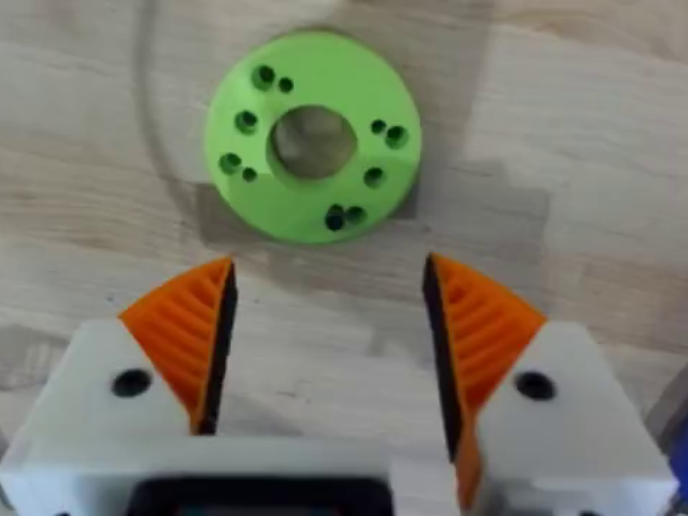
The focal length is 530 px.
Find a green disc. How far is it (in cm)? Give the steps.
Location: (313, 69)
Opposite edges: (238, 64), (388, 214)
Size in the image = √((388 - 238)² + (214 - 64)²) = 212 px
Real size ≈ 8.6 cm
Depth = focal length × real size / size in the image = 530 × 8.6 / 212 = 21.5 cm
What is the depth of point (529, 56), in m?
0.214
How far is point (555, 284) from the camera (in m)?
0.262
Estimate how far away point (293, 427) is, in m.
0.314
